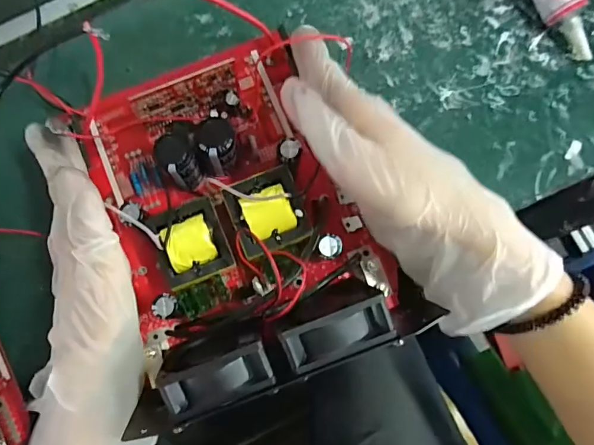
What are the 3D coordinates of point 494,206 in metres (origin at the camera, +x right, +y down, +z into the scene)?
(0.094, -0.006, 0.229)

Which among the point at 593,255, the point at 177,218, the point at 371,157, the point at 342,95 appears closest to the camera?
the point at 371,157

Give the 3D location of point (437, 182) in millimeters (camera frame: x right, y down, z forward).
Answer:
(65, -17, 222)

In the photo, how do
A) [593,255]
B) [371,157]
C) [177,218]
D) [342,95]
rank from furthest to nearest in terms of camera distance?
[593,255]
[177,218]
[342,95]
[371,157]

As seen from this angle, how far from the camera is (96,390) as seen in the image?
0.221m

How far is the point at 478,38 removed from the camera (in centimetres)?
33.5

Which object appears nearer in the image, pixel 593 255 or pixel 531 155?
pixel 531 155

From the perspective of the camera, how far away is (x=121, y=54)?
0.318 metres

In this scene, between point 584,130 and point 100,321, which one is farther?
point 584,130

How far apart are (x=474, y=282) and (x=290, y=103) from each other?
0.422 ft

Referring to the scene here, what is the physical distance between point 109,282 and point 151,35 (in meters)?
0.193

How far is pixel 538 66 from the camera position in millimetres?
332

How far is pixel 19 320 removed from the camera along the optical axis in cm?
29.1

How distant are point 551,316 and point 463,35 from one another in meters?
0.202

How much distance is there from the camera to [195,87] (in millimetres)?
283

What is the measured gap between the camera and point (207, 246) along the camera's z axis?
264mm

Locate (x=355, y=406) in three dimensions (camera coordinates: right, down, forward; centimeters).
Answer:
(6.1, 19.4, 45.6)

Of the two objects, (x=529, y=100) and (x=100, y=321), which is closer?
(x=100, y=321)

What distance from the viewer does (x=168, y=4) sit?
0.324 m

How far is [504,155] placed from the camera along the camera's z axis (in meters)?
0.320

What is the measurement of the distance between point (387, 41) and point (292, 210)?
0.147 m

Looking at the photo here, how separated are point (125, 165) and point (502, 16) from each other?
0.277 meters

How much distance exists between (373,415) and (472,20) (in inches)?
14.01
